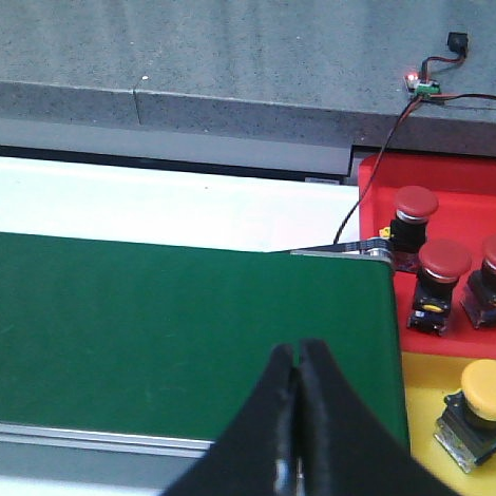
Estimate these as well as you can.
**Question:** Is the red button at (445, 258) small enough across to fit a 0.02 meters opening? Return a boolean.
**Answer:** false

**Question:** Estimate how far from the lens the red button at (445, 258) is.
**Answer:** 0.382 meters

